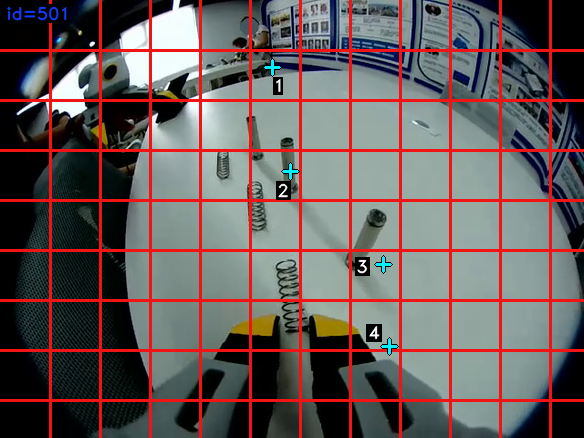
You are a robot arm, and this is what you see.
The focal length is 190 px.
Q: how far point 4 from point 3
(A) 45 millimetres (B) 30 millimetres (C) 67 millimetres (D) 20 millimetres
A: (C) 67 millimetres
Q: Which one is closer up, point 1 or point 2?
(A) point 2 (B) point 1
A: (A) point 2
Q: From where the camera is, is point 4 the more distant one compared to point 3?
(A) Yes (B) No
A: (B) No
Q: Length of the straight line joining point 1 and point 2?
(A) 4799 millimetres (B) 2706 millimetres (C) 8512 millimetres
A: (B) 2706 millimetres
